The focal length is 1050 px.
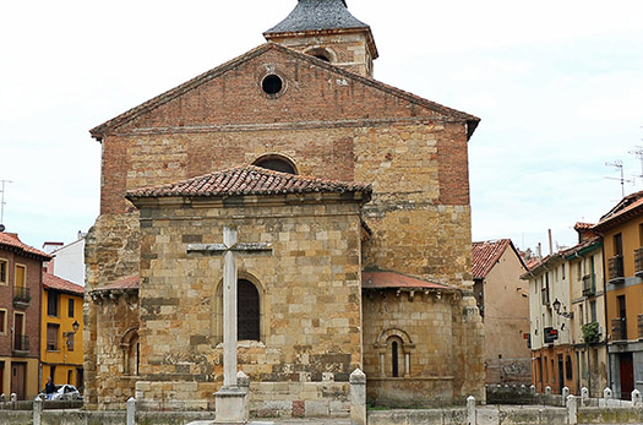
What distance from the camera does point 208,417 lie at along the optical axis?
22732 mm

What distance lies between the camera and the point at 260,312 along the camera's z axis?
25848 millimetres

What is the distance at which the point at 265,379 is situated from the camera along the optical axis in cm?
2553

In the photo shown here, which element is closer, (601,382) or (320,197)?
(320,197)

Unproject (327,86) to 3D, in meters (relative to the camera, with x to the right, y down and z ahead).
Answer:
(0.19, -3.97, 33.00)

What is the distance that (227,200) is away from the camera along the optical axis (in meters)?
26.2

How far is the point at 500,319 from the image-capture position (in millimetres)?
60242

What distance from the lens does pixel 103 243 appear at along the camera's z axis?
107 feet

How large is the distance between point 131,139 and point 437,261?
34.0 ft

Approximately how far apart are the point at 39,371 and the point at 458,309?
24449mm

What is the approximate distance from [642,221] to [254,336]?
59.9 ft

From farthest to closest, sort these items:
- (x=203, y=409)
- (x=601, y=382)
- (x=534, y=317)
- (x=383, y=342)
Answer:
(x=534, y=317) > (x=601, y=382) > (x=383, y=342) > (x=203, y=409)

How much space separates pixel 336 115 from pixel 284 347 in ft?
31.8

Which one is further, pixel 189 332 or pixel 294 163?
pixel 294 163

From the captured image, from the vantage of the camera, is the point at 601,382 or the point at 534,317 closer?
the point at 601,382

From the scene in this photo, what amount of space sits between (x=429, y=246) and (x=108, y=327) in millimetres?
9833

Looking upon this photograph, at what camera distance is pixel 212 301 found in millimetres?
25715

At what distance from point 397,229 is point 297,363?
785 cm

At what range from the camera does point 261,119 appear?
32930 millimetres

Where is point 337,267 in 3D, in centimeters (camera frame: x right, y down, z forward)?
(38, 134, 2578)

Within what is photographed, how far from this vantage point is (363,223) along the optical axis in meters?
31.0

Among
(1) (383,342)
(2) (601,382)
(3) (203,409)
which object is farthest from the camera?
(2) (601,382)

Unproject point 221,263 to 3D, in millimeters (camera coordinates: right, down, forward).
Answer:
(-2461, 1256, 25633)
